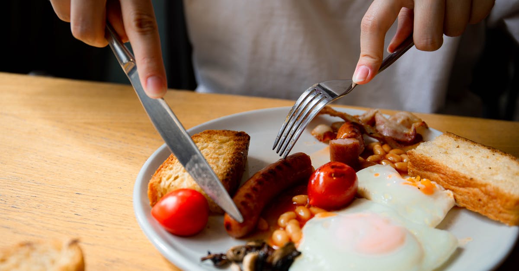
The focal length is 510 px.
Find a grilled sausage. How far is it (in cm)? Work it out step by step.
Position in the image: (266, 191)
Edge pixels: (225, 229), (304, 154)
Size in the image = √((304 − 225)² + (229 − 154)²) = 109 px
Actual size ≈ 7.3 cm
Distance from the camera = focal length × actual size ÷ size in the image = 510 × 7.3 ÷ 109 = 34.2 cm
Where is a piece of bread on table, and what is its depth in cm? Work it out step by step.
Position in the image: (217, 157)
Edge pixels: (148, 193), (249, 141)
Size in the image = √((249 − 148)² + (193 − 141)²) = 114 px
Actual size ≈ 8.1 cm
Distance from the camera = focal length × actual size ÷ size in the image = 510 × 8.1 ÷ 114 = 36.2 cm
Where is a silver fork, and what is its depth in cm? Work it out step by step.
Position in the image: (319, 101)
Edge pixels: (272, 148), (412, 35)
Size in the image = √((412 − 272)² + (148 − 35)²) = 180 px
Actual size ≈ 13.9 cm
Distance from the camera = focal length × actual size ÷ size in the image = 510 × 13.9 ÷ 180 = 39.4 cm
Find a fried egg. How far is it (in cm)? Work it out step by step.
Position in the image: (405, 195)
Edge pixels: (357, 176), (448, 210)
Size in the image = √((448 − 357)² + (210 − 176)²) = 97 px
Actual size ≈ 6.4 cm
Distance from the camera = focal length × actual size ÷ size in the image = 510 × 6.4 ÷ 97 = 33.6 cm
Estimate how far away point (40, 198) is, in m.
0.354
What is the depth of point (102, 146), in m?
0.431
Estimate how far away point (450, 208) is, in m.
0.330
